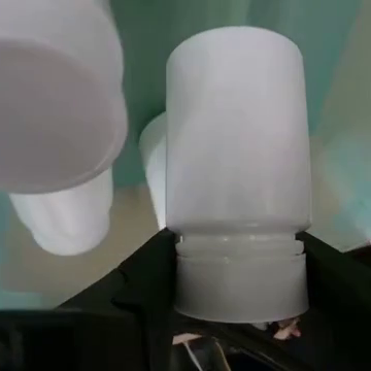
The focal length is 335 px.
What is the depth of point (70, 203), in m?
0.129
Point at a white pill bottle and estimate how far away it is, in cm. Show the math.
Position in the image: (236, 155)
Edges: (238, 27), (238, 322)
Size in pixels = 322 - 27 = 295 px
Real size ≈ 7.6 cm
Distance from the camera = focal length * real size / size in pixels = 335 * 7.6 / 295 = 8.6 cm
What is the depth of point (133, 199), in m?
0.199
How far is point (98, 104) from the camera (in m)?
0.063
